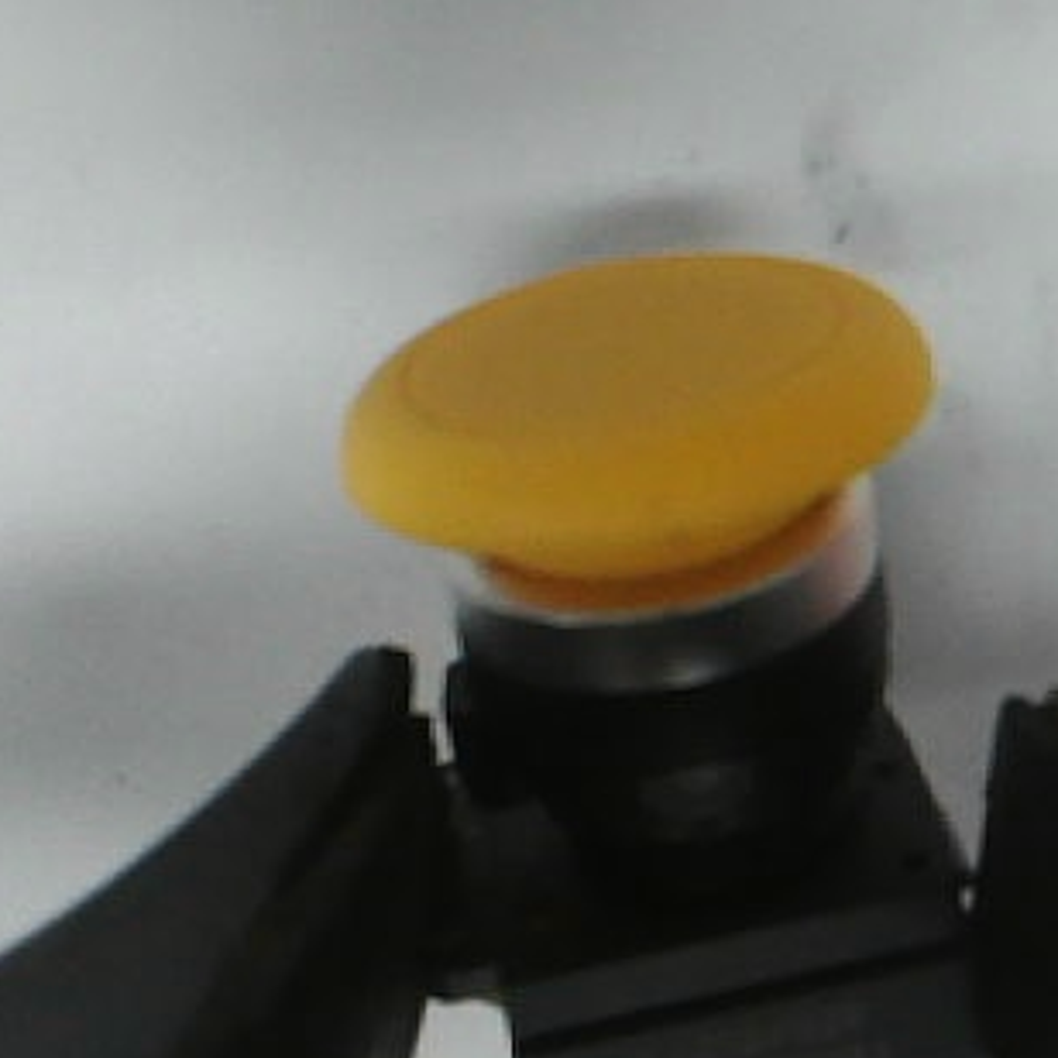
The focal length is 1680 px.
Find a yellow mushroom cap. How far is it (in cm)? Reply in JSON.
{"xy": [613, 420], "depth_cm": 10.7}
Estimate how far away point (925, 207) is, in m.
0.160
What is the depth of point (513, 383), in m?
0.115
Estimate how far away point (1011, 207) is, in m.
0.161
